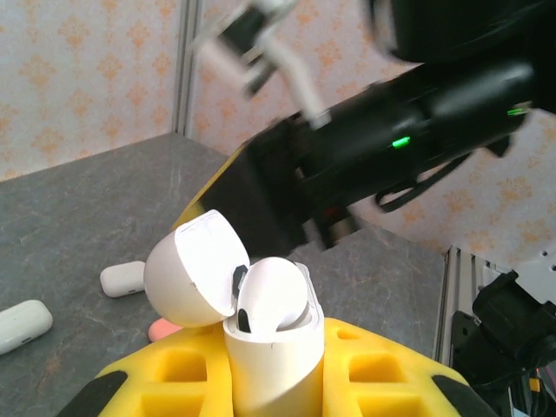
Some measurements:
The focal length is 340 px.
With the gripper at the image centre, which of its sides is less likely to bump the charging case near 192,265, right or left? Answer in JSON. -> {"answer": "right"}
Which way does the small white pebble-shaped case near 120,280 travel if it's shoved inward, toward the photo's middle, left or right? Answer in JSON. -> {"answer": "right"}
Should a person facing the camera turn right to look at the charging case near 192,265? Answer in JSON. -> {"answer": "yes"}
